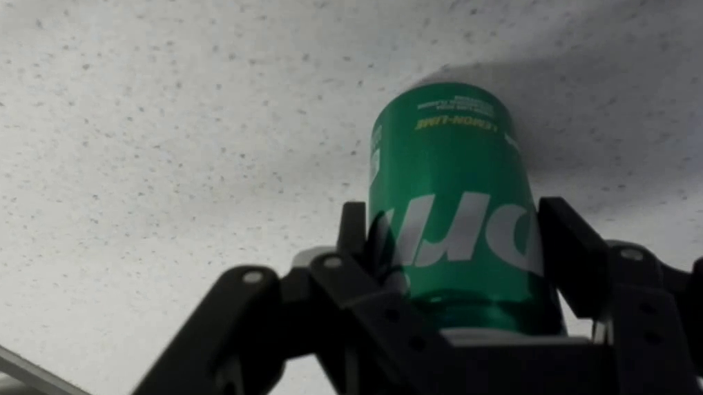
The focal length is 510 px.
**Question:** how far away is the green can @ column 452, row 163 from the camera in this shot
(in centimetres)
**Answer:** about 15.6 centimetres

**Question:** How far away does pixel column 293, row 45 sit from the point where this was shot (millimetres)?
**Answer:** about 179 millimetres

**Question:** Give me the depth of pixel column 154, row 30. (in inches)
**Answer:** about 7.1 inches

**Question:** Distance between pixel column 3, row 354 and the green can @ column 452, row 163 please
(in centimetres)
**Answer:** about 39.4 centimetres

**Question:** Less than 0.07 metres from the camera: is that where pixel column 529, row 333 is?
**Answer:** no

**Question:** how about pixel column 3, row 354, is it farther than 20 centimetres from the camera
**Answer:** yes

